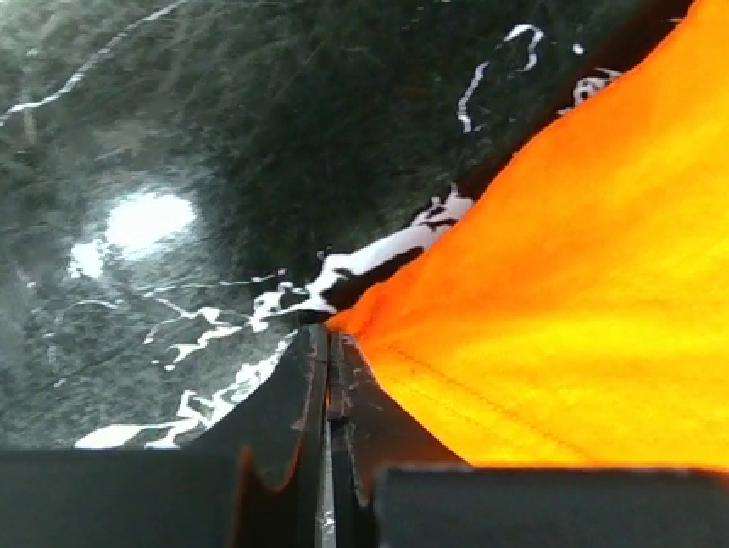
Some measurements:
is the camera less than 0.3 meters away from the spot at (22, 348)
yes
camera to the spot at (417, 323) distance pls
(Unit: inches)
5.8 inches
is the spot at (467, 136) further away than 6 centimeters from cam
yes
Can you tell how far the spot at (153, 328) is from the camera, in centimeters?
14.6 centimeters
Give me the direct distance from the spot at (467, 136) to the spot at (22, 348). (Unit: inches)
4.2 inches
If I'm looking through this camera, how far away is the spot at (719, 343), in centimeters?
16.0 centimeters
